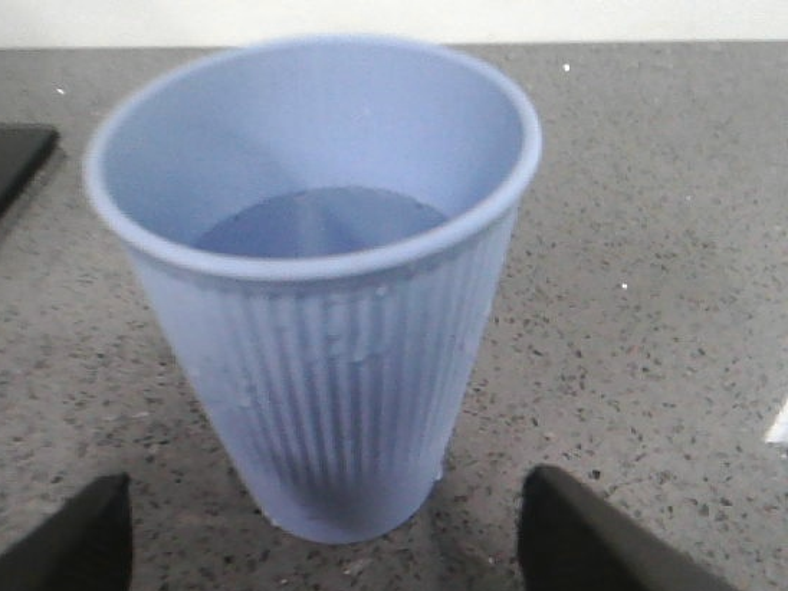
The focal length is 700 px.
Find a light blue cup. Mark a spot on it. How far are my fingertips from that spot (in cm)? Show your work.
Where the fingertips would meet: pixel (337, 521), depth ≈ 11.7 cm
Light blue cup: pixel (325, 365), depth ≈ 11.9 cm
Forward = object depth − fingertip depth = 11.9 − 11.7 = 0.2 cm
Right of the fingertips ≈ -0.2 cm
Down from the fingertips ≈ -2.6 cm
Straight-line distance = √(forward² + right² + down²) = √(0.2² + (-0.2)² + (-2.6)²) = 2.6 cm
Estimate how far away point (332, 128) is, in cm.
16.4
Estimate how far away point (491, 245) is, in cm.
11.6
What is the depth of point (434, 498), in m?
0.194
